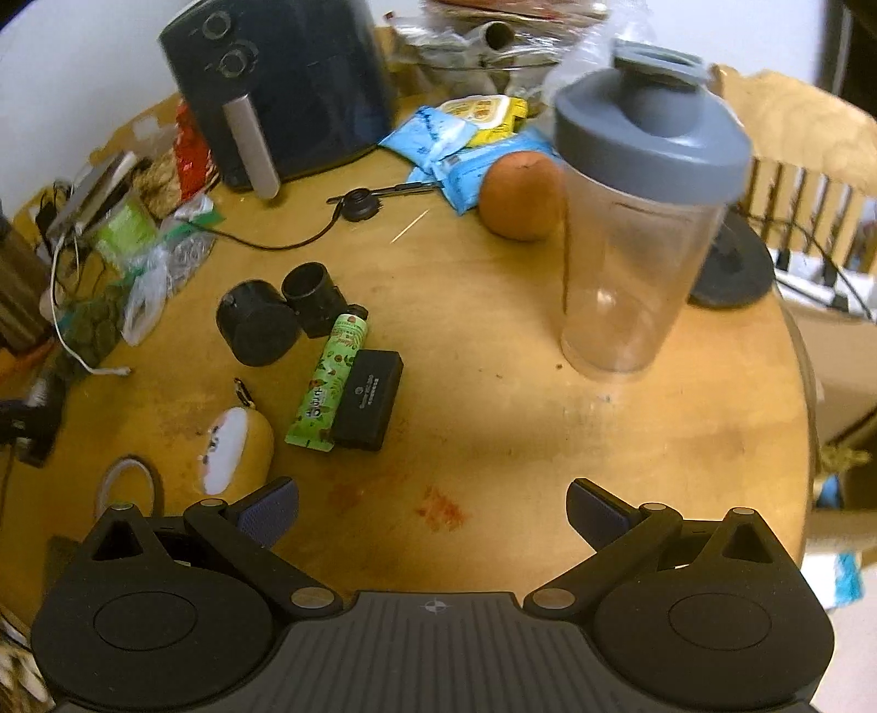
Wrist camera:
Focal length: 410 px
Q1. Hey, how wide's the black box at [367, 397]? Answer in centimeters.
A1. Probably around 3.5 centimeters.

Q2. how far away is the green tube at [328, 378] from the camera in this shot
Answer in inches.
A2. About 10.8 inches from the camera.

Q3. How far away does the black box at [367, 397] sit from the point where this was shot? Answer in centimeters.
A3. Looks like 26.6 centimeters.

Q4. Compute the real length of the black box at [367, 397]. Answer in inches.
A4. Roughly 2.8 inches.

